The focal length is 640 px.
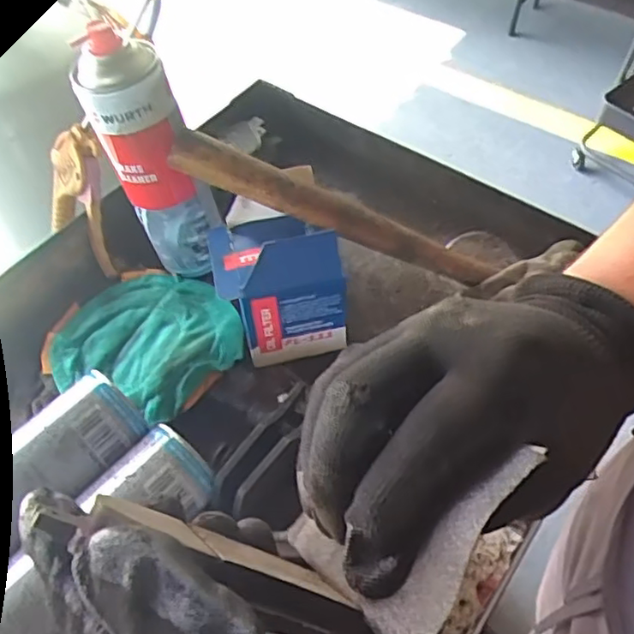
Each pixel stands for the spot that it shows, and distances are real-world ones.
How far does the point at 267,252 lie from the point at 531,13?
2.005 meters

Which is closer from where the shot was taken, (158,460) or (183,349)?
(158,460)

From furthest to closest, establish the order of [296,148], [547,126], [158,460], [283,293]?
[547,126] → [296,148] → [283,293] → [158,460]

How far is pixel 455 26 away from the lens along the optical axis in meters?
2.122

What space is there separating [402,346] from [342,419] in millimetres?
32

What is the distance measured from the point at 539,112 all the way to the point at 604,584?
1781mm

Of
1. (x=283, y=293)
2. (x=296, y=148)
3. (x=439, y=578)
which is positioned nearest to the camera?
(x=439, y=578)

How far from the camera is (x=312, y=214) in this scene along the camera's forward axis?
1.596 feet

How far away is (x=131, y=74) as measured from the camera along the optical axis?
0.446 meters

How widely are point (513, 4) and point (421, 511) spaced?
87.03 inches

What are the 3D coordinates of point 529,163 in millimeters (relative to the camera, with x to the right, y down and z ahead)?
(596, -431, 1793)

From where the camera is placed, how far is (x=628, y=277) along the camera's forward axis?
0.860 ft

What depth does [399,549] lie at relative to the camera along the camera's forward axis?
0.631 ft

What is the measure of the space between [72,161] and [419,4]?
1959mm

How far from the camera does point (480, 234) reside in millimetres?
582

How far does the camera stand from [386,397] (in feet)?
0.662

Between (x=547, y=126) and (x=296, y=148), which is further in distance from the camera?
(x=547, y=126)

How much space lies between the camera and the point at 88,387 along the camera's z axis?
44.8 centimetres

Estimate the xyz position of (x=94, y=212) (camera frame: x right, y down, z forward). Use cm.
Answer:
(-19.9, -9.3, 57.2)

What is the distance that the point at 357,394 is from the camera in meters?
0.201

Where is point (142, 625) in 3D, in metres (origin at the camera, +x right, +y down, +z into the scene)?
(-0.041, 0.072, 0.150)

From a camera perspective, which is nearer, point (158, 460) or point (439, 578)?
point (439, 578)

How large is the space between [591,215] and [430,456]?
1.714m
